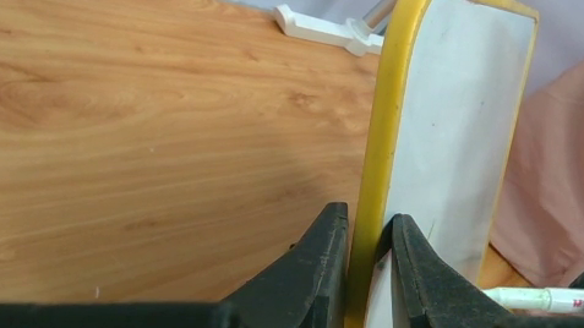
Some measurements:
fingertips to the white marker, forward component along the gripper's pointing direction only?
10 mm
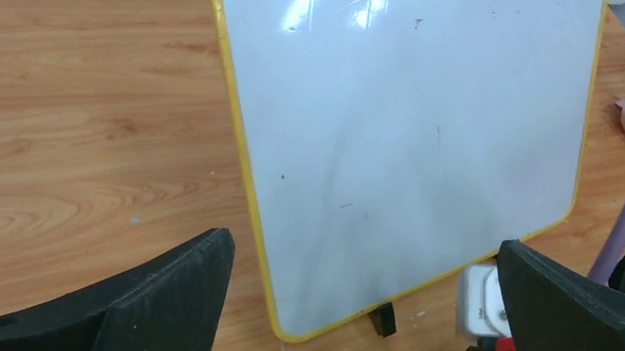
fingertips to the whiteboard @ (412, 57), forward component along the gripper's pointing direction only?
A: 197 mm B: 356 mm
A
